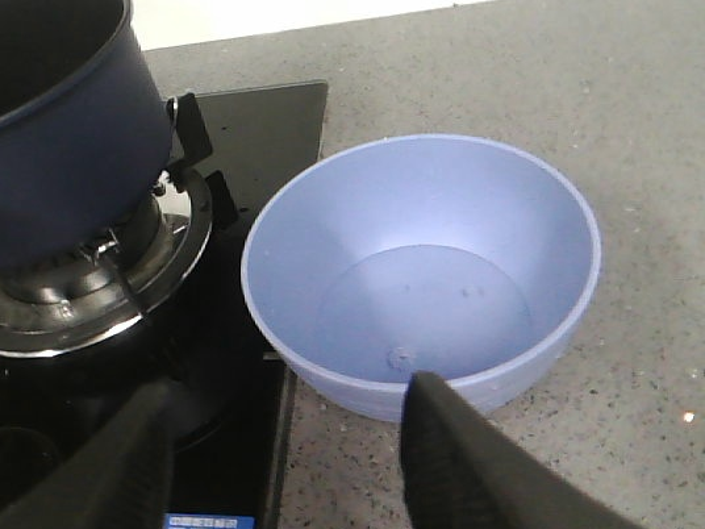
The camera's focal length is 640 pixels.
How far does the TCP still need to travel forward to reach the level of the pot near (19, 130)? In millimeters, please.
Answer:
189 millimeters
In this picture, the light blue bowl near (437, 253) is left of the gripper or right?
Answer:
right
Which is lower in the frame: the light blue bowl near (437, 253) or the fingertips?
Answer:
the fingertips
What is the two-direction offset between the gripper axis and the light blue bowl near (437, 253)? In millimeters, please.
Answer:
81 millimeters to the right, then 51 millimeters down
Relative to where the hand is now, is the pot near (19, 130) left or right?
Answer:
left
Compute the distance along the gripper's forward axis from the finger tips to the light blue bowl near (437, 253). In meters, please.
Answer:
0.219 meters
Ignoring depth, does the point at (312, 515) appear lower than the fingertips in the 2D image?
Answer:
yes
